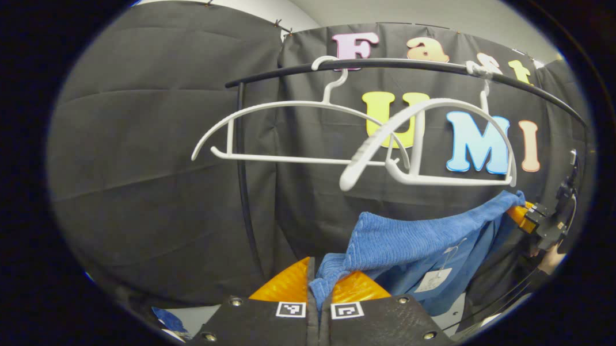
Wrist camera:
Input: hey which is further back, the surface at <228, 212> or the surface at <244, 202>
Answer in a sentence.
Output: Of the surface at <228, 212> and the surface at <244, 202>, the more remote from the camera is the surface at <228, 212>.
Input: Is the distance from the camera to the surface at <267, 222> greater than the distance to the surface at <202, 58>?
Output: Yes.
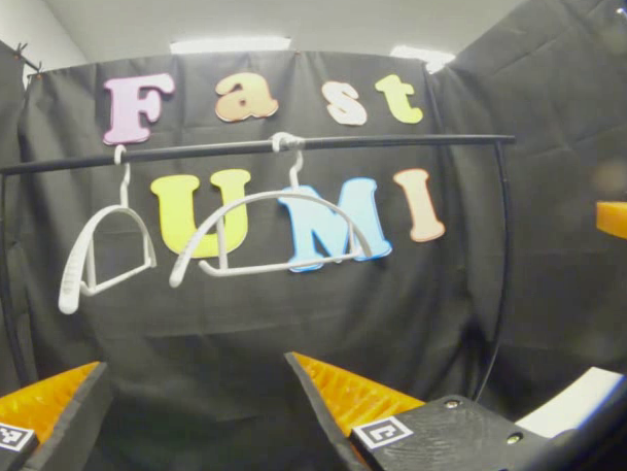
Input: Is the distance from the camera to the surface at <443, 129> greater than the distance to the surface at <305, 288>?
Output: Yes.
